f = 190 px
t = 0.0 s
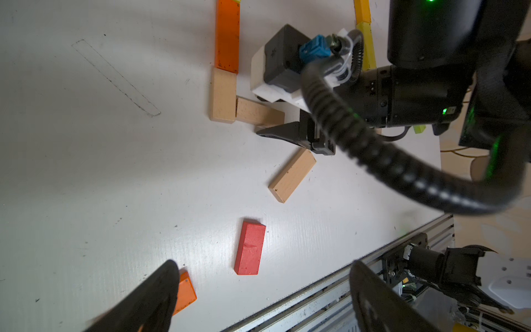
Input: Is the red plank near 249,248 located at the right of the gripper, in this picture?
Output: No.
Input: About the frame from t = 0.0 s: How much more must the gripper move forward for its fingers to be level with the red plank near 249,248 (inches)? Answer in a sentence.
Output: The approach-axis offset between the TCP and the red plank near 249,248 is 4.2 inches.
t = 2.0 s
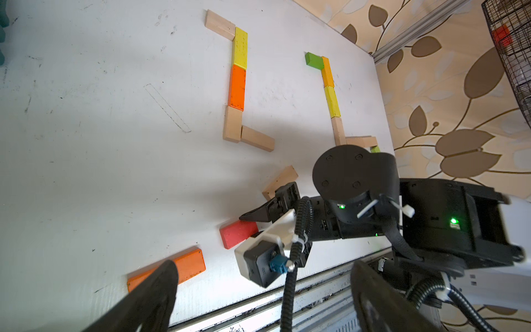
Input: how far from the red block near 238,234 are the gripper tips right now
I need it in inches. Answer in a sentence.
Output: Measured from the fingertips, the red block near 238,234 is 8.5 inches away.
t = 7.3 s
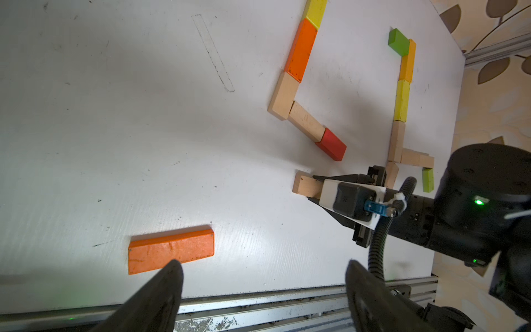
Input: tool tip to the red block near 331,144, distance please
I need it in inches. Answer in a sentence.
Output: From the fingertips, the distance to the red block near 331,144 comes to 10.4 inches.
